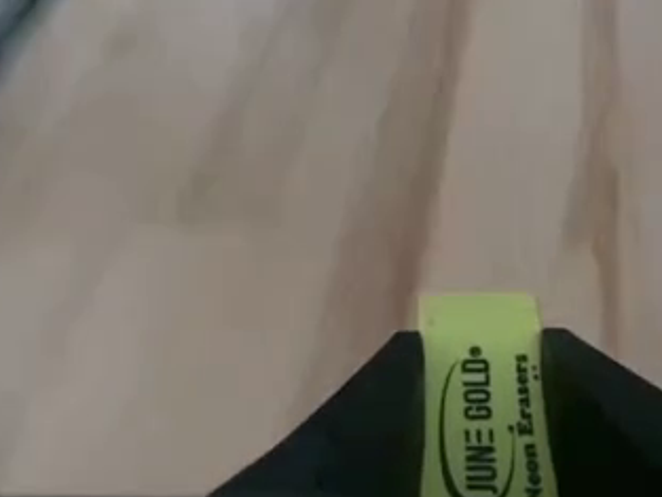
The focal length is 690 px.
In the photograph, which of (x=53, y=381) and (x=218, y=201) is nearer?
(x=53, y=381)

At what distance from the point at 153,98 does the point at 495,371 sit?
0.582ft

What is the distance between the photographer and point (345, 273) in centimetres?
17.8

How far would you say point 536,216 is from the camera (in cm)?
17.2

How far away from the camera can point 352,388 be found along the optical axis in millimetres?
84

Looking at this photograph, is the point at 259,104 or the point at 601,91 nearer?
the point at 601,91

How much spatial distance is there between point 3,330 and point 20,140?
0.261ft

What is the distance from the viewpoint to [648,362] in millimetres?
142

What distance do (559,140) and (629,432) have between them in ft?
0.427

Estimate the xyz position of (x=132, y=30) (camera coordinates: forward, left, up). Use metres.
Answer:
(0.272, 0.075, 0.084)

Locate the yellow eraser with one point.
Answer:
[483,462]

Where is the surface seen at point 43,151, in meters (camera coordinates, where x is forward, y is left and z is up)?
(0.242, 0.095, 0.033)

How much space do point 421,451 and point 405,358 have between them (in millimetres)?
13

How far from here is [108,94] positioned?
9.89 inches

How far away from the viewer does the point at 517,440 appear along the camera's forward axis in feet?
0.318

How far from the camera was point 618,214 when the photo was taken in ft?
0.541

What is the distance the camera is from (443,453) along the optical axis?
0.319ft
